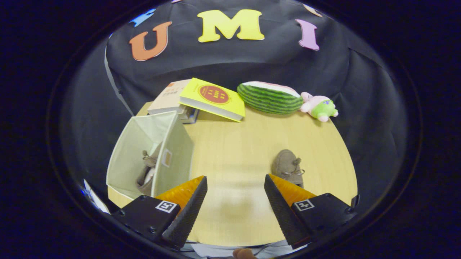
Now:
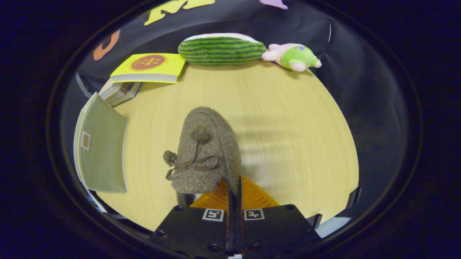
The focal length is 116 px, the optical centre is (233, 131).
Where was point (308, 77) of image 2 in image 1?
[328, 124]
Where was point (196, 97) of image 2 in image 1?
[261, 138]
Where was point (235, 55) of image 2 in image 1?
[286, 108]
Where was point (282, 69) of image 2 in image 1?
[311, 118]
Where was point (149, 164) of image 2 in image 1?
[224, 184]
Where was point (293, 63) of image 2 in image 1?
[321, 115]
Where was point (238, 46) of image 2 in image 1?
[290, 102]
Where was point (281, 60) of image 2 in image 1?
[312, 112]
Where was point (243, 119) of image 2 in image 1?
hidden
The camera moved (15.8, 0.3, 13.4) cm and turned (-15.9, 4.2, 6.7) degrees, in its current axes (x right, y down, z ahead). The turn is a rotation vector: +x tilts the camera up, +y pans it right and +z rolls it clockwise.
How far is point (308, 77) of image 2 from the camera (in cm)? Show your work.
Match in image 1: (328, 124)
Lens distortion: too large to triangulate
Depth ≈ 29.9 cm
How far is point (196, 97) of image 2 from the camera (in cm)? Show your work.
Match in image 1: (261, 138)
Lens distortion: too large to triangulate
Depth ≈ 27.1 cm
